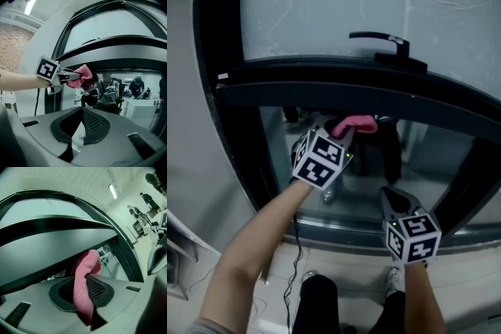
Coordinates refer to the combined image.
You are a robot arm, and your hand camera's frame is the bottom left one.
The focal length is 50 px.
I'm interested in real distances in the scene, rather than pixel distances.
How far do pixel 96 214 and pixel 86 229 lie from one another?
492 mm

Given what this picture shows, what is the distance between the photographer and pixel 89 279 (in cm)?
9.0

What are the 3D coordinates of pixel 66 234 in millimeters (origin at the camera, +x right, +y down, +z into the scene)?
(-31, -29, 83)

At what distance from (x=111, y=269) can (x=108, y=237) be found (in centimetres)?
153.6

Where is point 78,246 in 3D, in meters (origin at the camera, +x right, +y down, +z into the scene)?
(-0.008, -0.008, 0.086)

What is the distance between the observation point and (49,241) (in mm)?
60

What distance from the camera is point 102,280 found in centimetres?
7.3

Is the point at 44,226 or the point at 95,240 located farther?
the point at 95,240

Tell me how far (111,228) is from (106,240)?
36.3 centimetres

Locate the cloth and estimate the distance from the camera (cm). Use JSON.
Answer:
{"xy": [86, 287], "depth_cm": 9.5}

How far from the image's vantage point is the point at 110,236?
0.22 meters

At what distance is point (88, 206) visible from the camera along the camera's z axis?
1.573 feet

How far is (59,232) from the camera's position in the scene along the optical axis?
77 millimetres

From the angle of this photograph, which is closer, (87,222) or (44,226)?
(44,226)

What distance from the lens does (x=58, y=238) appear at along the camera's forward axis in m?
0.07

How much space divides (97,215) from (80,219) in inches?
19.28

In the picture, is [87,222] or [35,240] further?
[87,222]

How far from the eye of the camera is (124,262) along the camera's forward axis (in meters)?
0.45
